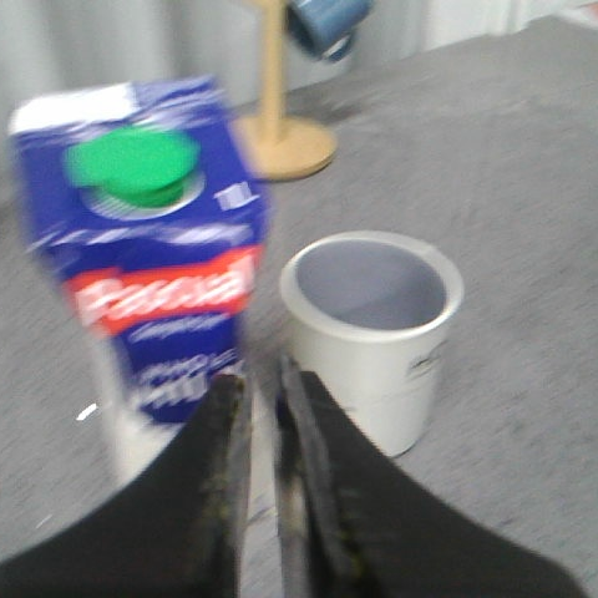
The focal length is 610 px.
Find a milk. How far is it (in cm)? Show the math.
Location: (156, 267)
Edge pixels: (68, 295), (267, 219)
Apparent size = sqrt((267 - 68)**2 + (295 - 219)**2) = 213 px
Actual size ~ 6.2 cm
Depth = focal length * actual size / apparent size = 610 * 6.2 / 213 = 17.8 cm
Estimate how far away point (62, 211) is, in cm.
17.6
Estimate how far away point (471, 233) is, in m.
0.493
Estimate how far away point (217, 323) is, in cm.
18.9
